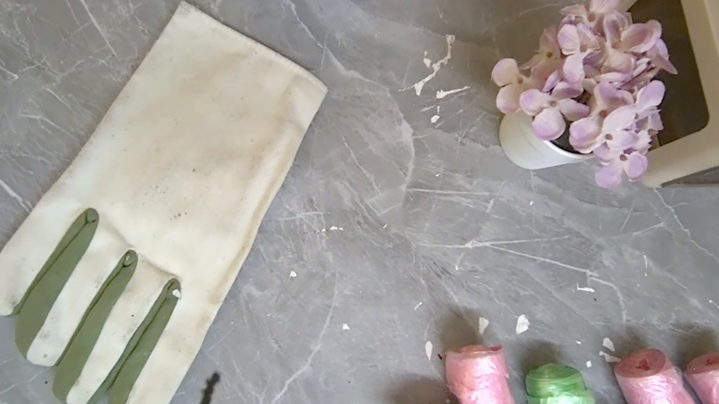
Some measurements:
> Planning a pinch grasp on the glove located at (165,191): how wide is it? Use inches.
5.2 inches
